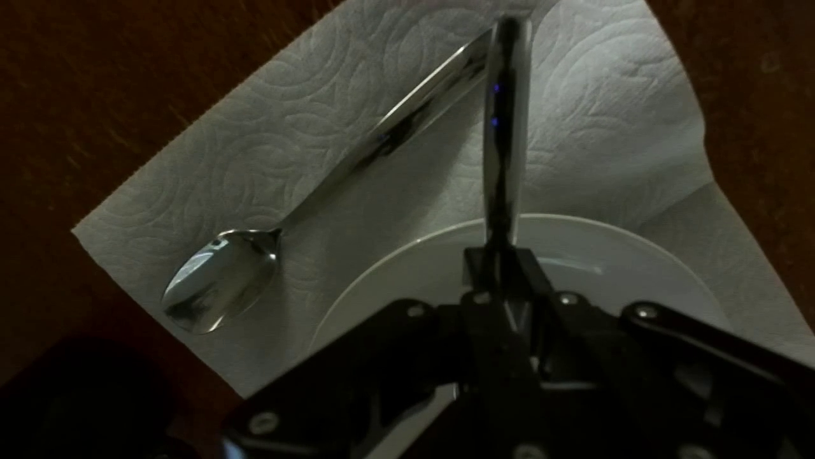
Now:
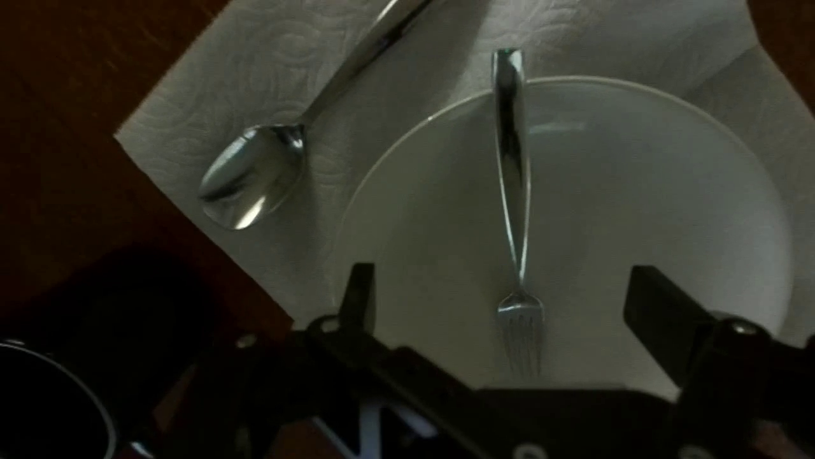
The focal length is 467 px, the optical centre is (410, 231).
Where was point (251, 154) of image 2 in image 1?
[221, 262]
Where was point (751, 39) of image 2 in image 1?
[708, 177]
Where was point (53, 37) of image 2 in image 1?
[7, 131]
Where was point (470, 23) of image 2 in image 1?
[450, 147]
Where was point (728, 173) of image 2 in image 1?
[686, 302]
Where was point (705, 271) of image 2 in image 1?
hidden
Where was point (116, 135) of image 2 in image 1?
[73, 230]
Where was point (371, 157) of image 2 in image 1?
[347, 266]
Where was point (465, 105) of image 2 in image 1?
[445, 233]
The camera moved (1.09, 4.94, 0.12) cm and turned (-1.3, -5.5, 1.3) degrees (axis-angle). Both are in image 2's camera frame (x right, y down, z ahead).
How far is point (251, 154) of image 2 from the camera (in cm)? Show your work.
Same point in image 1: (221, 262)
Lens distortion: small
With the camera's turn undone = (221, 262) rotated by (1.3, 5.5, -1.3) degrees = (272, 254)
Parallax in y = 254 − 154 = 100 px
Pixels from centre = 254 − 231 = 23 px
Depth = (focal length × move down − pixels from centre × move ahead) / parallax = (467 × 4.94 − 23 × 0.12) / 100 = (2306.98 − 2.76) / 100 = 2304.22 / 100 = 23.0 cm
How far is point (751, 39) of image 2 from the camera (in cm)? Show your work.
Same point in image 1: (708, 177)
Lens distortion: small
With the camera's turn undone = (708, 177) rotated by (1.3, 5.5, -1.3) degrees = (775, 154)
Parallax in y = 154 − 39 = 115 px
Pixels from centre = 154 − 231 = -77 px
Depth = (focal length × move down − pixels from centre × move ahead) / parallax = (467 × 4.94 − (-77) × 0.12) / 115 = (2306.98 − (-9.24)) / 115 = 2316.22 / 115 = 20.1 cm
